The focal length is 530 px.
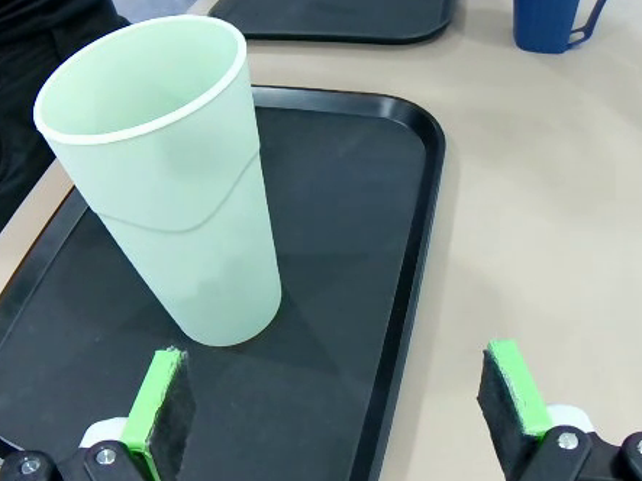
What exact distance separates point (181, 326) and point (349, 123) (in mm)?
207

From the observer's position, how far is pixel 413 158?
14.57 inches

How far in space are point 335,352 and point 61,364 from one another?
0.551 feet

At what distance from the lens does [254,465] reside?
245mm

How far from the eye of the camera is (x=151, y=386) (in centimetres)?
12.5

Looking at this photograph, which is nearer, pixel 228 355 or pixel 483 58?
pixel 228 355

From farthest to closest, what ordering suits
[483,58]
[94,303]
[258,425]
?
[483,58] → [94,303] → [258,425]

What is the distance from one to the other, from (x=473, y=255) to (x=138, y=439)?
251mm

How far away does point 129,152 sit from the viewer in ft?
0.533

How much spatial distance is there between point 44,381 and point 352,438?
0.188m

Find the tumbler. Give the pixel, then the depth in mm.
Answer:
(171,190), 182 mm

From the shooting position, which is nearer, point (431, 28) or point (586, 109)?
point (586, 109)

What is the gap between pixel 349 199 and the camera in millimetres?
351

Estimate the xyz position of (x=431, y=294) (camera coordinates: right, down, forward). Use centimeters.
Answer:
(6.4, 3.2, 30.0)

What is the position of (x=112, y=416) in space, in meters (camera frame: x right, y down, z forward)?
(-0.117, 0.099, 0.267)

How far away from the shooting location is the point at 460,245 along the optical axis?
1.053 ft

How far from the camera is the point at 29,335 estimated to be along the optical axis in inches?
12.00

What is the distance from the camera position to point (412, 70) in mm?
448
